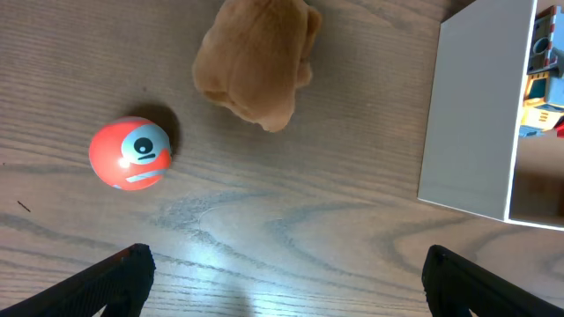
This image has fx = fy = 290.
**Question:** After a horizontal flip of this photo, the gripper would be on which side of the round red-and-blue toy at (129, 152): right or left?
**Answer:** left

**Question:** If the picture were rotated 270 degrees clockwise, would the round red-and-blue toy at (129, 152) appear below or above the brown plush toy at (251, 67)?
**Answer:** below

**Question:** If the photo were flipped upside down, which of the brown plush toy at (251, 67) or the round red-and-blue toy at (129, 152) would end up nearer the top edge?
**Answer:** the round red-and-blue toy

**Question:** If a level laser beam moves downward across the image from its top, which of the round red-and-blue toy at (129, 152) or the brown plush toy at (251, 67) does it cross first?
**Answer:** the brown plush toy

